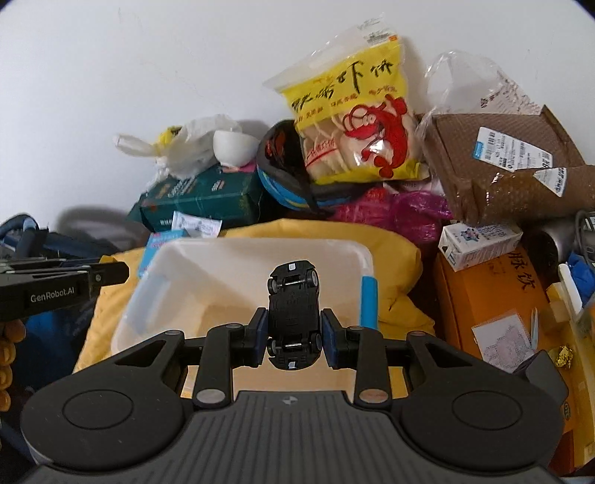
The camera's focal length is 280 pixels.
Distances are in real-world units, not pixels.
Measure the straight-line distance from pixel column 483, row 394 to pixel column 476, row 156. Reply in plain English.
Around 366 millimetres.
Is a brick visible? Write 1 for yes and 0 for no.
0
Give a pixel on a black toy car, and its distance along the optical axis in mm.
column 293, row 313, 135 millimetres
is there an orange box here
Write 1 for yes and 0 for no.
1
Order the yellow cloth located at column 394, row 257 and pixel column 122, row 387 by distance to the camera: which is closest? Reply in plain English.
The nearer one is pixel column 122, row 387.
